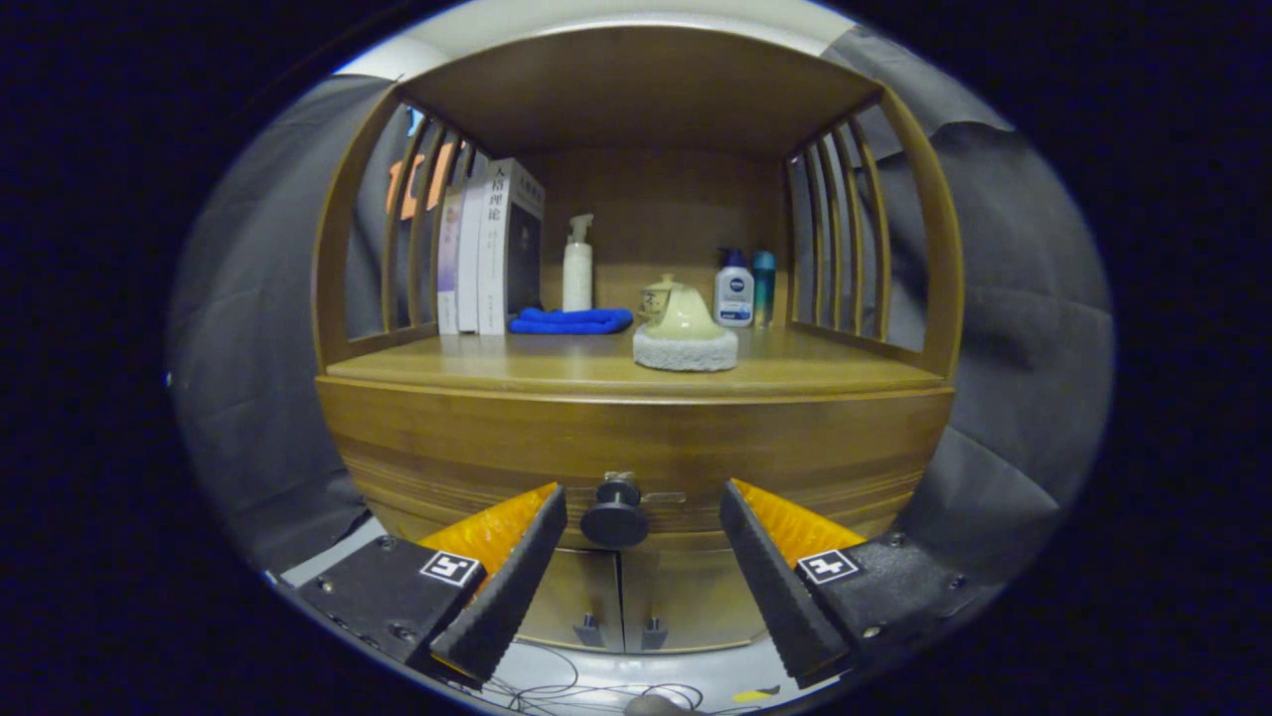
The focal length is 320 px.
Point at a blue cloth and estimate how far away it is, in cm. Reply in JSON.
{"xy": [593, 321], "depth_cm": 37.3}
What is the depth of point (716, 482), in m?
0.18
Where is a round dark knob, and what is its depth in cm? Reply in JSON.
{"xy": [616, 525], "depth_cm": 15.0}
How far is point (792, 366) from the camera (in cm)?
22.1
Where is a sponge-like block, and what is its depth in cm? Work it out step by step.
Pixel: (664, 354)
Endpoints: (633, 346), (737, 352)
Apparent span = sqrt((737 - 633)^2 + (352 - 346)^2) = 104 px
Real span: about 6.9 cm
Depth = focal length * real span / apparent span = 320 * 6.9 / 104 = 21.2 cm
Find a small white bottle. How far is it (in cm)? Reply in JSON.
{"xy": [576, 269], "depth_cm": 45.3}
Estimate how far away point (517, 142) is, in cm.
37.9
